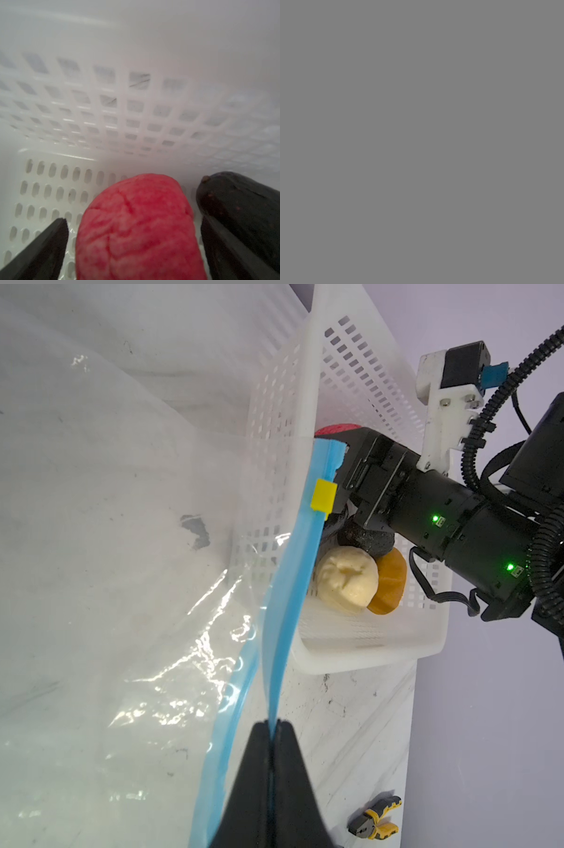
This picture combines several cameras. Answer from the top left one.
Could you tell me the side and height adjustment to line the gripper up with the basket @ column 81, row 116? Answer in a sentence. The alignment correction needed for the basket @ column 81, row 116 in the tool frame is 23 mm left and 62 mm up.
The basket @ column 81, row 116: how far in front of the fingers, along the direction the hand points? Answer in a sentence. The approach depth from the fingertips to the basket @ column 81, row 116 is about 7 mm.
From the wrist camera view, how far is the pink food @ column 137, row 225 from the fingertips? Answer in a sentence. Distance from the claw tips to the pink food @ column 137, row 225 is estimated at 37 mm.
